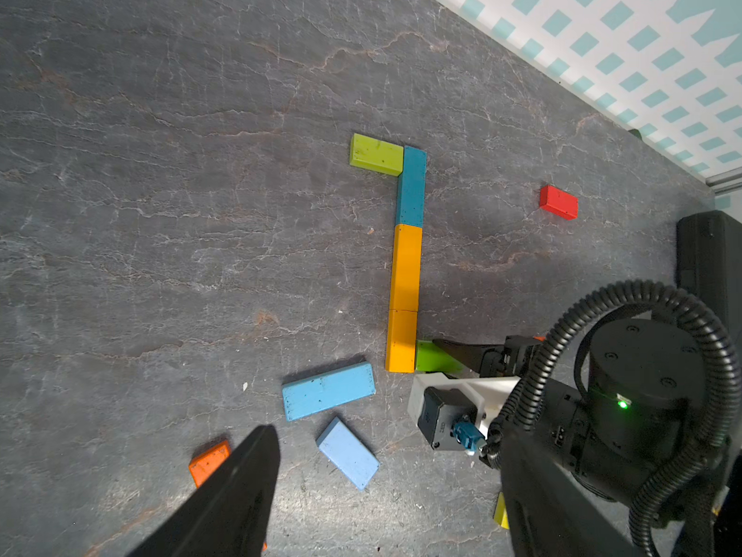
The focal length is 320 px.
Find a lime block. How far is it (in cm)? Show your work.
Pixel: (375, 153)
Opposite edges: (350, 148), (403, 162)
Apparent size = sqrt((403 - 350)^2 + (162 - 148)^2) = 55 px
Real size ≈ 6.2 cm
Distance from the camera = focal length * real size / apparent size = 320 * 6.2 / 55 = 36.1 cm
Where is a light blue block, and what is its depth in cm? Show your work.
Pixel: (347, 454)
Opposite edges: (324, 429), (372, 477)
Apparent size = sqrt((372 - 324)^2 + (477 - 429)^2) = 68 px
Real size ≈ 6.4 cm
Distance from the camera = focal length * real size / apparent size = 320 * 6.4 / 68 = 30.1 cm
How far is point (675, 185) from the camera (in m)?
0.611
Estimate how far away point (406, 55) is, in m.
0.406
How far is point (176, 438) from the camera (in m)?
0.261
